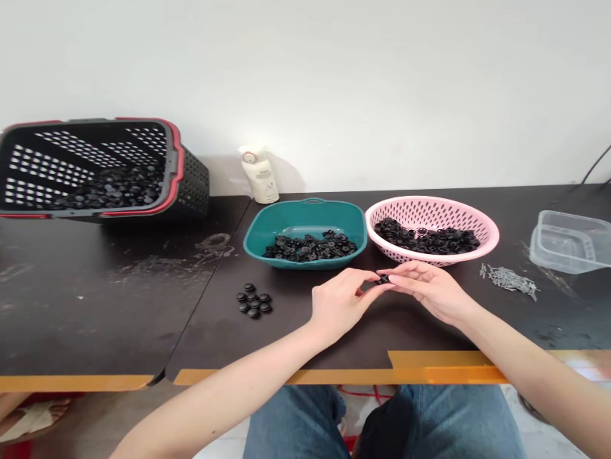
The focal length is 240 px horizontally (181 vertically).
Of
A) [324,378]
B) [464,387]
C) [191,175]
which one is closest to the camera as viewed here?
[324,378]

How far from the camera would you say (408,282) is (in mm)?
297

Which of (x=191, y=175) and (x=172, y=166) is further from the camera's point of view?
(x=191, y=175)

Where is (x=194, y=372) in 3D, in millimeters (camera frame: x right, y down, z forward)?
(-149, 257, 317)

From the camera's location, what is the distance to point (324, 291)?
29.5 centimetres

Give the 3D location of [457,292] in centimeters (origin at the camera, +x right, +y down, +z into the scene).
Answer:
(20.0, 10.9, 28.6)

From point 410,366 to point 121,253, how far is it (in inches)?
24.83

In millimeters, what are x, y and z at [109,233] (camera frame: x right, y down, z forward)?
(-475, 18, 639)

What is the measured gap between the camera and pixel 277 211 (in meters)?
0.522

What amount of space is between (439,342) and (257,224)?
0.400 m

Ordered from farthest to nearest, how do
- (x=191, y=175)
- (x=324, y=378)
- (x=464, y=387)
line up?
(x=191, y=175) > (x=464, y=387) > (x=324, y=378)

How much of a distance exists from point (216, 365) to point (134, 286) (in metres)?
0.265

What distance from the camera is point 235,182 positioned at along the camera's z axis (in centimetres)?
71.7

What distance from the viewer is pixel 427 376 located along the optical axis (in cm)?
26.9

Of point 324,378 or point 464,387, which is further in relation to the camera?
point 464,387

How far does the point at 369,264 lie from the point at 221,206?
18.14 inches

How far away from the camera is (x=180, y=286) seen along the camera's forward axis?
1.490 feet

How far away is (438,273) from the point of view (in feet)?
1.016

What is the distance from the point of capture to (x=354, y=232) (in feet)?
1.650

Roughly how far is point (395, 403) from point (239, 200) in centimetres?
78.2

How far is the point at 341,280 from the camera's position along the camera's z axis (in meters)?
0.291

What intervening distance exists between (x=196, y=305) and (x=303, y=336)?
8.45 inches
